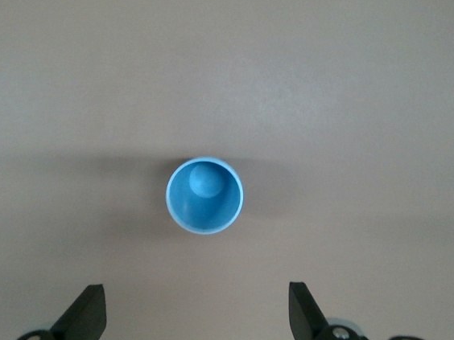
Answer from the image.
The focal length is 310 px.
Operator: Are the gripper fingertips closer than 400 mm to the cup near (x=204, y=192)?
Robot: yes
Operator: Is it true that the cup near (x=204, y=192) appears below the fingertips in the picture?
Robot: no
